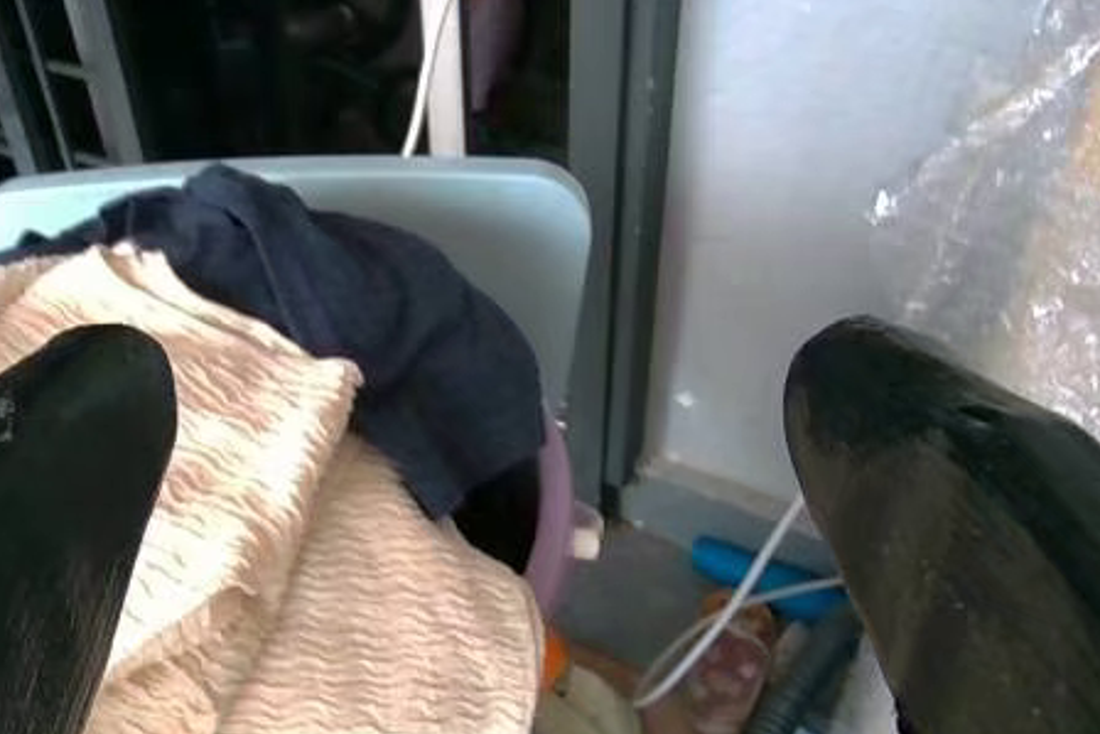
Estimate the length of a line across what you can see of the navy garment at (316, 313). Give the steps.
Real span: about 20.4 cm
Opposite edges: (121, 198), (540, 445)
Span in the image = sqrt((540 - 121)^2 + (445 - 198)^2) = 486 px
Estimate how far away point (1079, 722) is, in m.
0.061
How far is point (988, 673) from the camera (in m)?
0.069
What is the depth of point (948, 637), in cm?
7.4
